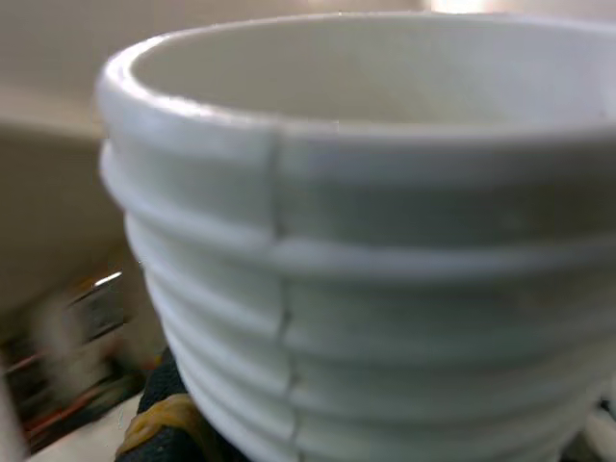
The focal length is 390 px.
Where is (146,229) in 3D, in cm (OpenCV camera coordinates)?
(-3.3, 0.1, 7.8)

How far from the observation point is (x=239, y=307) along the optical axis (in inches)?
2.84

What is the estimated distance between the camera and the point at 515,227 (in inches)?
2.78

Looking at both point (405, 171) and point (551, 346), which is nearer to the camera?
point (405, 171)

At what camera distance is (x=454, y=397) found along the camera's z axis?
0.262ft

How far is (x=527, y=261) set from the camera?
0.065m

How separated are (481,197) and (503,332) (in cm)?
2.6

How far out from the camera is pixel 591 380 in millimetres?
86

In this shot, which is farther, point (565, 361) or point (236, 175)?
point (565, 361)

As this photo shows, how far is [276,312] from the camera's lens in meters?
0.068

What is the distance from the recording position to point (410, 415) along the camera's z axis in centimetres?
8.2

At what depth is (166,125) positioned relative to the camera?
0.213 ft

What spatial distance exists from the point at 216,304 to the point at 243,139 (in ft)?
0.112

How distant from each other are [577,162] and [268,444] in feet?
0.302

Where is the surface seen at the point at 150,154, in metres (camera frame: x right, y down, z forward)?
(-0.028, -0.013, 0.068)

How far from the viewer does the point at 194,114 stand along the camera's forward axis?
6.3 cm

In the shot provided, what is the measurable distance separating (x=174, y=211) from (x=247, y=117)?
2.3 cm

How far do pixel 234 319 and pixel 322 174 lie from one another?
1.39 inches

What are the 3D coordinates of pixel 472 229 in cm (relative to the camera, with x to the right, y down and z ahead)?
(2.7, 0.1, 6.4)

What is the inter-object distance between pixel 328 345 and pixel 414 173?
34 millimetres
